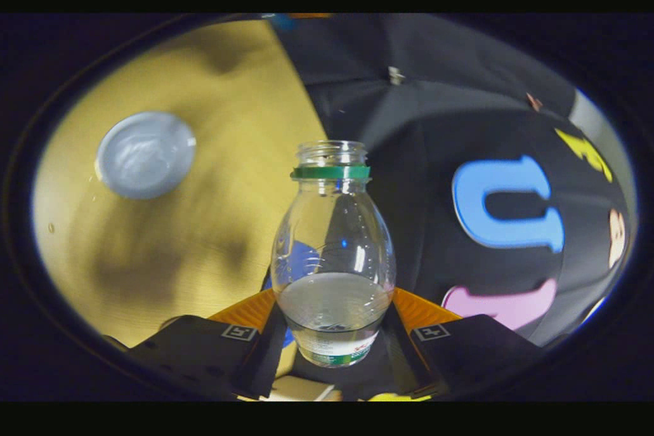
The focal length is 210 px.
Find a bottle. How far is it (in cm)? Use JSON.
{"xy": [334, 256], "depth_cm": 8.7}
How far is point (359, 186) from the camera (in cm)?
8.9
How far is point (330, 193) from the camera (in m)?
0.086
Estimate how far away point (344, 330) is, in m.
0.093
